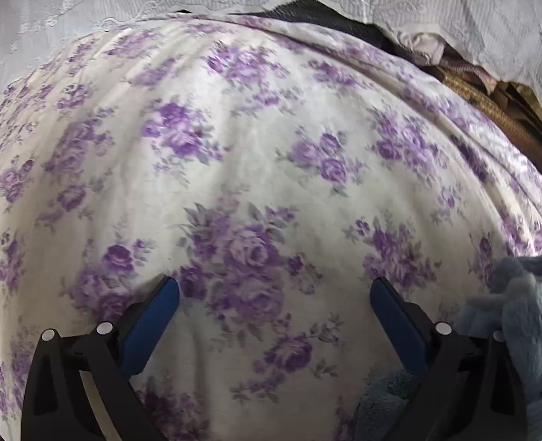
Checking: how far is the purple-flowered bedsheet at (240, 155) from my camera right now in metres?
0.135 m
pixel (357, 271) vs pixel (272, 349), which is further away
pixel (357, 271)
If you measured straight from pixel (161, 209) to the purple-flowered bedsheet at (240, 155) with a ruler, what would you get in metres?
0.056 m
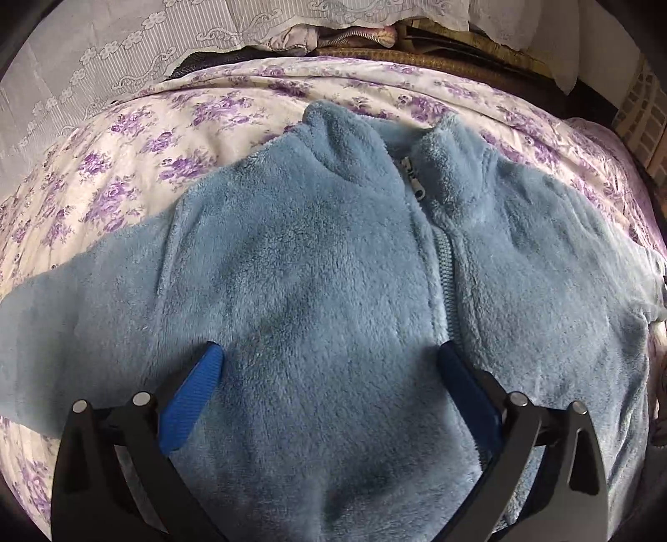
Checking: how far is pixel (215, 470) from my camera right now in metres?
0.074 m
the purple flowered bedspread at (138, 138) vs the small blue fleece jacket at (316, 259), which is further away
the purple flowered bedspread
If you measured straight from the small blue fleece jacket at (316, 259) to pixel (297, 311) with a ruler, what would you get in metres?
0.024 m
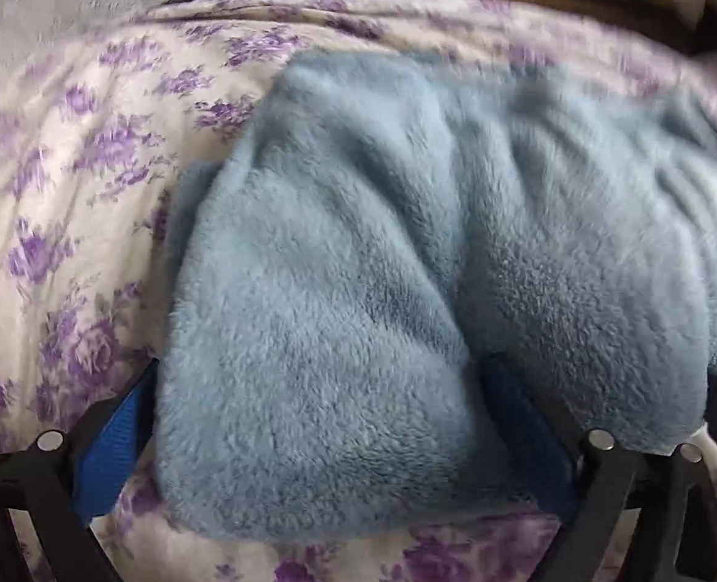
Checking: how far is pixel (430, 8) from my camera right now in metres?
0.262 m
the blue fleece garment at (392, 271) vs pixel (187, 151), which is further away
pixel (187, 151)
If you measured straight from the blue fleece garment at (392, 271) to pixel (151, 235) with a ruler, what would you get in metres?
0.114 m
